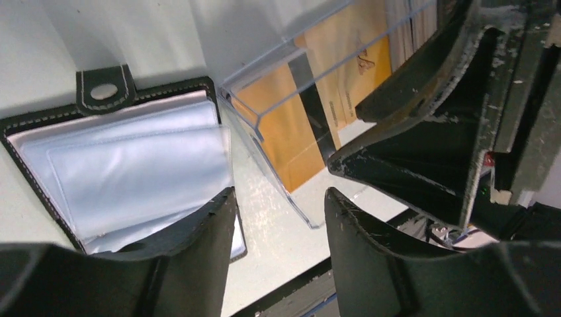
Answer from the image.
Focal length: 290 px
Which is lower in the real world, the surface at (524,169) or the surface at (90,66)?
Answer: The surface at (90,66) is lower.
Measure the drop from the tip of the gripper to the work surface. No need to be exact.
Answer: I'd estimate 7 cm.
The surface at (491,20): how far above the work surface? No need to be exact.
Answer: It's 12 cm up.
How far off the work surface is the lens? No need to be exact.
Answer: The camera is at 17 cm.
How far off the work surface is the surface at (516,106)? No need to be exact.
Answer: Its height is 13 cm.
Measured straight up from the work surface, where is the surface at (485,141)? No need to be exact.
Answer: Its height is 13 cm.
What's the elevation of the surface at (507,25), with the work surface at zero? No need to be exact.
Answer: Its height is 13 cm.
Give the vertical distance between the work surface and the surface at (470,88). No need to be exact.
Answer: Its height is 12 cm.
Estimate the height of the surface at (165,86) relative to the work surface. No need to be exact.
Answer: It's 0 cm up.
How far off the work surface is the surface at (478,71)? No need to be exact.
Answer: It's 12 cm up.
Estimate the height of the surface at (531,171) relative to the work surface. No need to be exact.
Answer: Its height is 14 cm.
